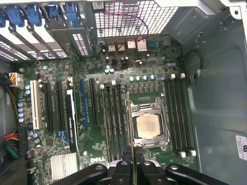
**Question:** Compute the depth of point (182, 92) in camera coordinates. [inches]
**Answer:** Around 11.9 in.

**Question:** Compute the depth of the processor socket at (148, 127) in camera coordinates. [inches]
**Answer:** Around 11.3 in.

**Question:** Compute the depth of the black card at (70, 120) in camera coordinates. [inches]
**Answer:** Around 8.4 in.

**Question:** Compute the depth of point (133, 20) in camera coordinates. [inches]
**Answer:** Around 8.6 in.

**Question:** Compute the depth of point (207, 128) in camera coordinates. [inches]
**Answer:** Around 10.3 in.

